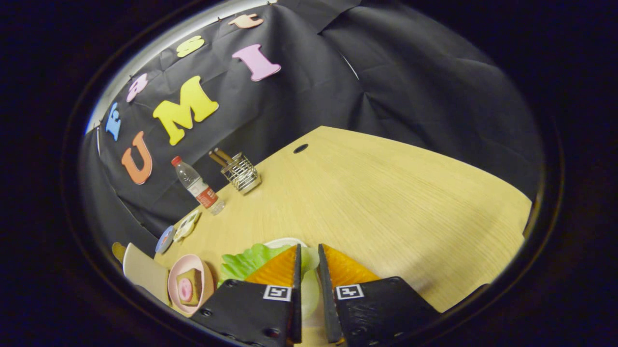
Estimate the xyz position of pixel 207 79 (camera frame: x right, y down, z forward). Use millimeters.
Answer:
(-553, -576, 493)

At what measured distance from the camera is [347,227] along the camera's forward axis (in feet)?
0.617

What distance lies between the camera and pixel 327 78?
651 millimetres

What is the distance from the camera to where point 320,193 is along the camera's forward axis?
0.277 m

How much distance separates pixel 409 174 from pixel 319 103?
0.669m

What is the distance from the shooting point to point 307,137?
22.19 inches

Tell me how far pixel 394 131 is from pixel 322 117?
1.323ft

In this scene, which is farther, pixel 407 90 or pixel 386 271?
pixel 407 90

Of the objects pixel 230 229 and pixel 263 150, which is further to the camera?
pixel 263 150

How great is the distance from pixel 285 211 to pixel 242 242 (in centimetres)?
11.4

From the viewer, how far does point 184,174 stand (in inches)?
12.97

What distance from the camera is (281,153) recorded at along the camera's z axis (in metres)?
0.560

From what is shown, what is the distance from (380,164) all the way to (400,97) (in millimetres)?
546

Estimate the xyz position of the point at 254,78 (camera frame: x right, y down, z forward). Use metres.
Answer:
(-0.295, -0.557, 0.577)

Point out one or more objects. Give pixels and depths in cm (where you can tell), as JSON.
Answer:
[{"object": "wire holder", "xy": [241, 172]}, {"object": "bench", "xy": [386, 193], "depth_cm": 20.3}, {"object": "white plate", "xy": [285, 240], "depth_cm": 18.7}, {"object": "leafy greens", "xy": [246, 263]}, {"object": "pink bowl", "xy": [191, 284]}, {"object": "water bottle", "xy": [198, 185]}]

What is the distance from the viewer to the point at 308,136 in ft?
1.862

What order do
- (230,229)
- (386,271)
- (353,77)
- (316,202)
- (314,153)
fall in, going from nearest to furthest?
(386,271) < (316,202) < (230,229) < (314,153) < (353,77)

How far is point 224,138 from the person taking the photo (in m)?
0.656
